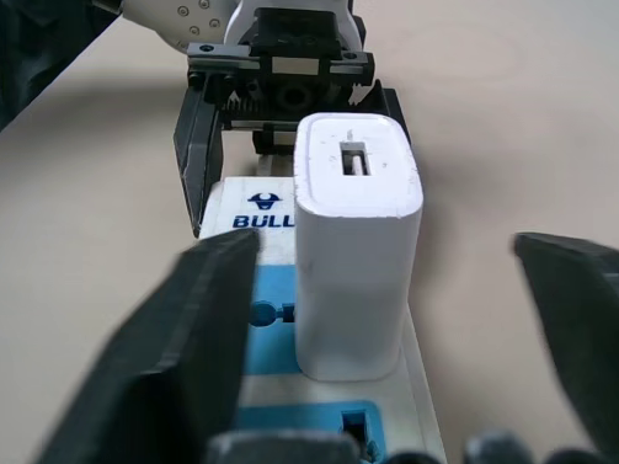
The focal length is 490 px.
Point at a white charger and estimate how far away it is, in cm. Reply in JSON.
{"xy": [348, 246], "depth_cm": 9.5}
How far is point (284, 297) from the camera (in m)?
0.130
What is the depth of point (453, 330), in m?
0.167
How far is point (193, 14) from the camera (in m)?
0.256
